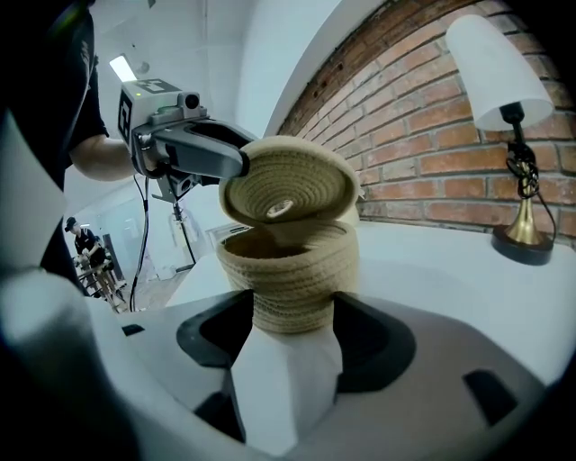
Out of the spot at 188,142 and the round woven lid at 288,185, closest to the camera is the spot at 188,142.
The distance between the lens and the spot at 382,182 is 38.1cm.
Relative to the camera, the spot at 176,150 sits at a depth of 9.0cm.
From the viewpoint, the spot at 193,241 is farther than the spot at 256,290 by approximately 239.0cm.
